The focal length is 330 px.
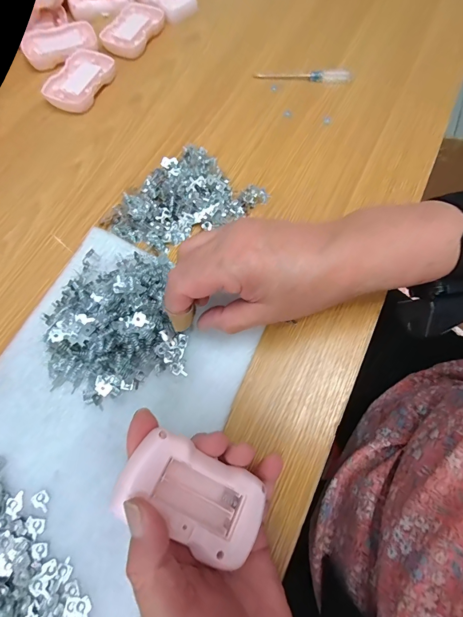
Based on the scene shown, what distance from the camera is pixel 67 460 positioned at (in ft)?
0.793

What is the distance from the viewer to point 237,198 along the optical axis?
328 millimetres

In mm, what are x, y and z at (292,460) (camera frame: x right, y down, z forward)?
(46, 114, 248)

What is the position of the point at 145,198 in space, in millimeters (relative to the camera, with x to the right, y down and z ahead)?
(-85, -109, 327)

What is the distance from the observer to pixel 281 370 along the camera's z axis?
0.903ft

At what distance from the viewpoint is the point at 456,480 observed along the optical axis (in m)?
0.226

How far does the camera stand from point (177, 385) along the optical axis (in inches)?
10.21

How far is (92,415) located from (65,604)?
0.114 m

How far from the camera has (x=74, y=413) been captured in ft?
0.830

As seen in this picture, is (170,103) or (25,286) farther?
(170,103)

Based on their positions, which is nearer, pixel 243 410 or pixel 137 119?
pixel 243 410

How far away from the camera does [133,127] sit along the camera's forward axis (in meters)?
0.378

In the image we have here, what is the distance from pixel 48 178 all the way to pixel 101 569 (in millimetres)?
350

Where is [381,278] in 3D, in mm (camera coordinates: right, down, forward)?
(101, -20, 222)

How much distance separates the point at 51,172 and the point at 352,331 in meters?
0.344

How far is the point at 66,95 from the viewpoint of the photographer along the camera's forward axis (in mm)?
377

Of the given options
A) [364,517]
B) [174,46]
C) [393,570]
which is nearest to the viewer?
[393,570]

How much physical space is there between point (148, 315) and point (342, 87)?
1.233 ft

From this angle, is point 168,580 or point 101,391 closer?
point 168,580

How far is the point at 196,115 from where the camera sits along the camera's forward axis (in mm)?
390

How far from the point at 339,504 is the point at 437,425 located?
0.120m

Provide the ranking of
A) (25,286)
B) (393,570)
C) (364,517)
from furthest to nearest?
(25,286), (364,517), (393,570)

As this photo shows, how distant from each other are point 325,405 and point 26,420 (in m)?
0.232
